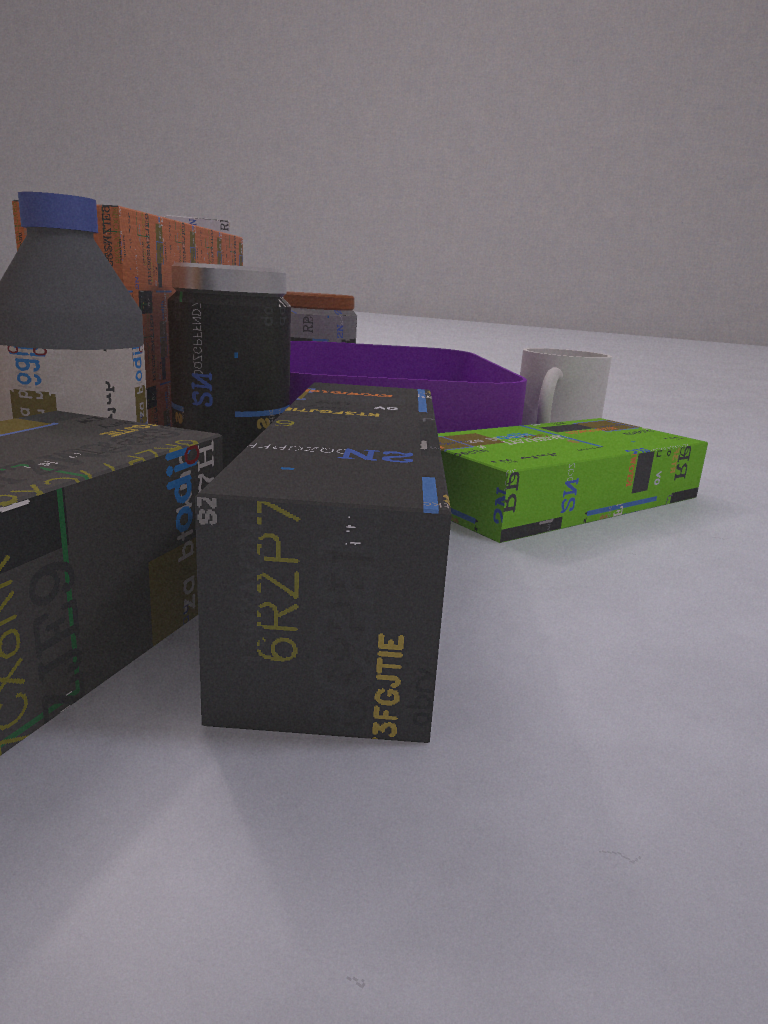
distance from the box near (564, 474) to the jar near (228, 350): 192 millimeters
Euclidean the surface at (109, 391)–the surface at (158, 401): 119 millimeters
range offset the mug near (571, 385) behind the surface at (69, 492): 343 millimeters
camera-to-jar near (228, 350) distance: 365 millimeters
the surface at (109, 391) depth (from camera): 293 millimeters
depth to the box near (564, 474): 360 millimeters
